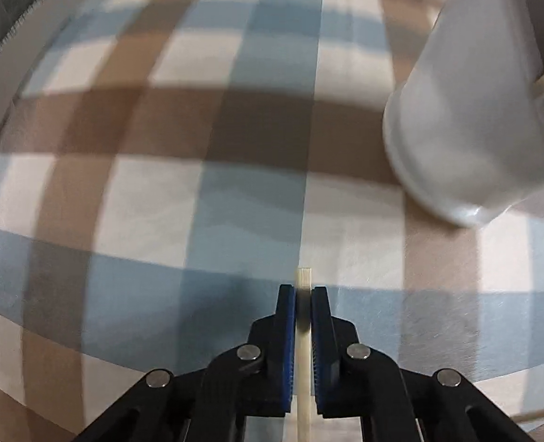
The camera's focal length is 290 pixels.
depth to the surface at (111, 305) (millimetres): 146
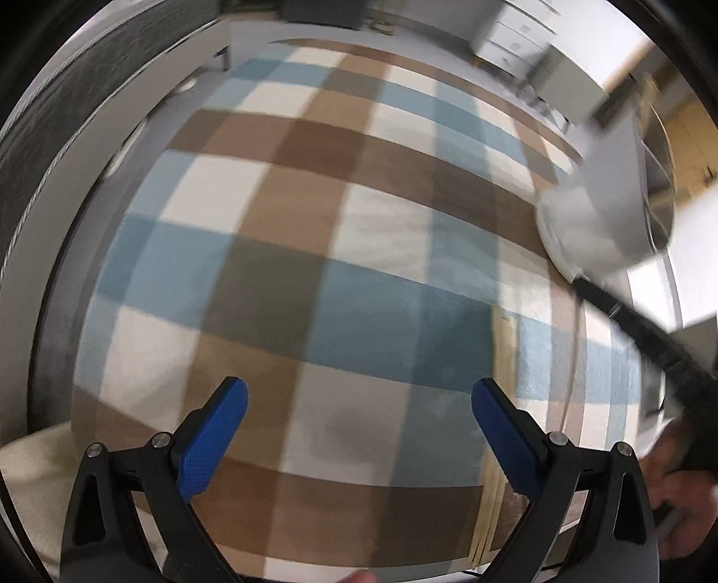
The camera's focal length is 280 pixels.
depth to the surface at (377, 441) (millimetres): 140
